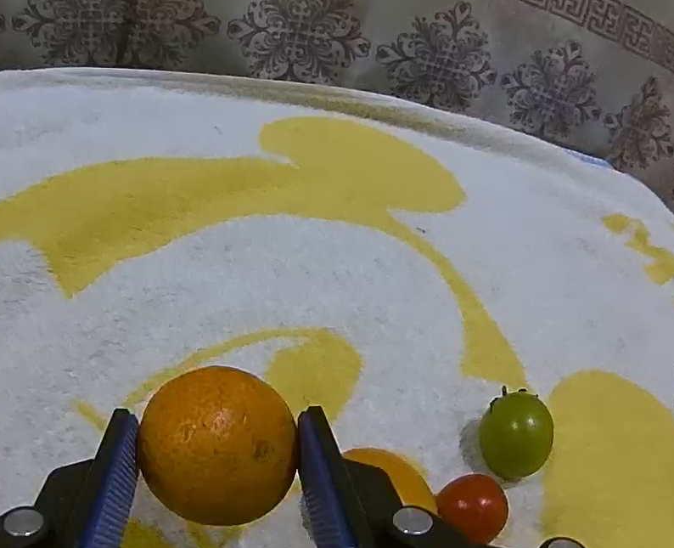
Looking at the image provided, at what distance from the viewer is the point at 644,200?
0.48m

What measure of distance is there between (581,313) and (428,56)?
1.035 ft

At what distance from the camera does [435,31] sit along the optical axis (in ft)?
1.58

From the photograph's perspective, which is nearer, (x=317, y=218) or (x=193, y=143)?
(x=317, y=218)

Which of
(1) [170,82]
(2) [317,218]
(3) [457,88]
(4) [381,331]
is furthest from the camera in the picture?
(3) [457,88]

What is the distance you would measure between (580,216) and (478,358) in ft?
0.69

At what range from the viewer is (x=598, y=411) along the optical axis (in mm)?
249

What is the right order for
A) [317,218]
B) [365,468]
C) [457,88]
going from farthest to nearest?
[457,88], [317,218], [365,468]

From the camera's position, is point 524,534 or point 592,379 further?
point 592,379

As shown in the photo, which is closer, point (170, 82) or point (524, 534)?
point (524, 534)

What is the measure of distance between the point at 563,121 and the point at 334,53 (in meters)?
0.30

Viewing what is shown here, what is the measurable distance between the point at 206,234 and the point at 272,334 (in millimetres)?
68

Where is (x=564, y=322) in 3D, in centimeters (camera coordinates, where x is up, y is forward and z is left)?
(-2.8, 29.6, -14.1)

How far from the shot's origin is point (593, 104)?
1.860ft

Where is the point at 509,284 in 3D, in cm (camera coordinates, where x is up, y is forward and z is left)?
(-0.6, 30.8, -10.7)

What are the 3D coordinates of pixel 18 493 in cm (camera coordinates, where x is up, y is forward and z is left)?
(-7.3, 13.6, 10.1)

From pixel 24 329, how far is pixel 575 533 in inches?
9.88

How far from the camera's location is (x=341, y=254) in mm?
282

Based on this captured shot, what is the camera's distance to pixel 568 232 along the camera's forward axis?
37.5 centimetres

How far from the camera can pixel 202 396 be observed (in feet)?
0.35

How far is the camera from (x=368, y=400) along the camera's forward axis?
0.714ft

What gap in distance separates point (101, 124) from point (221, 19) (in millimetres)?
187

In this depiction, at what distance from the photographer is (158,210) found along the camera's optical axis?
263 millimetres
